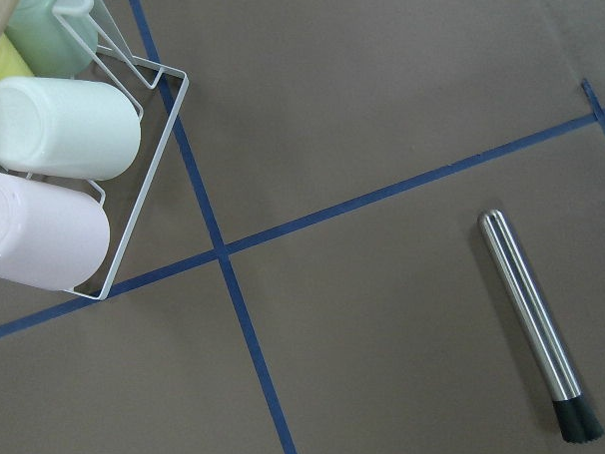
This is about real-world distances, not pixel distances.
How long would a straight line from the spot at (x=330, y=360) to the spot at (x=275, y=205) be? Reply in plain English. The real-world distance between the spot at (x=330, y=360) and the spot at (x=275, y=205) is approximately 15.0 cm.
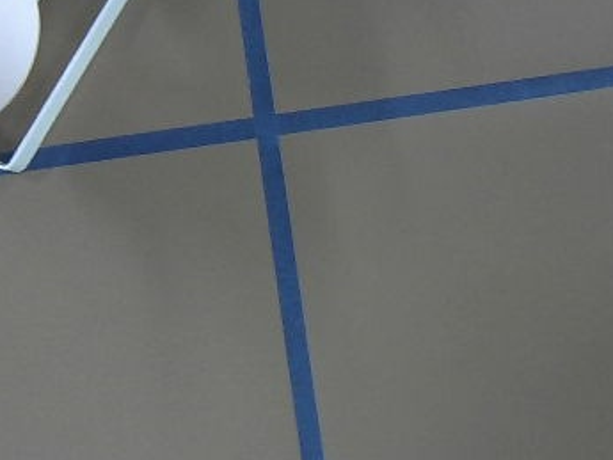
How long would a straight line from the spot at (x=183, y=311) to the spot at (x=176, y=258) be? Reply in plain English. The real-world distance between the spot at (x=183, y=311) and the spot at (x=176, y=258) is approximately 2.4 cm.
